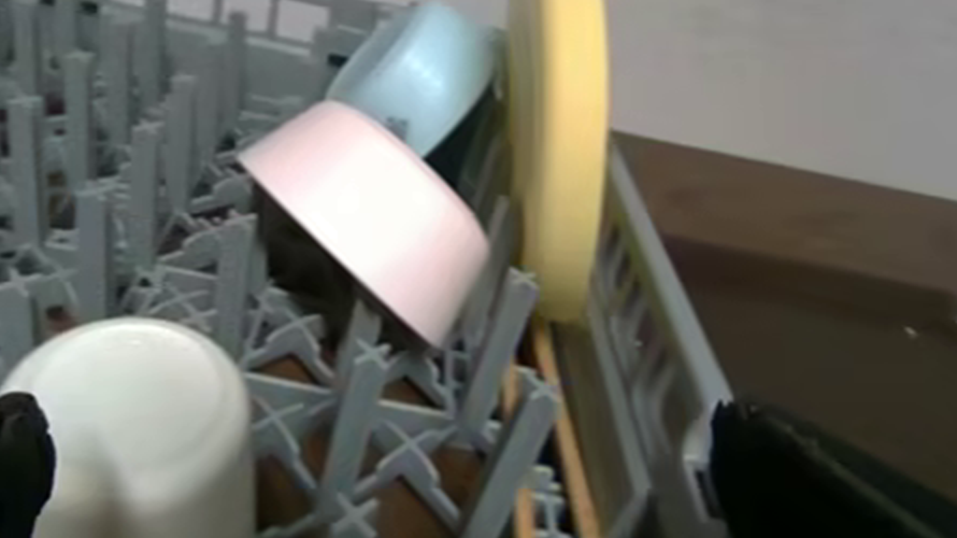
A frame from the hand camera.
depth reading for the pink bowl at (336, 168):
25.8 centimetres
measured distance the blue bowl at (411, 80) to the pink bowl at (336, 168):
13.3 centimetres
length of the pink bowl at (336, 168):
9.8 centimetres
more remote of the yellow plate at (555, 78) and the blue bowl at (411, 80):
The blue bowl
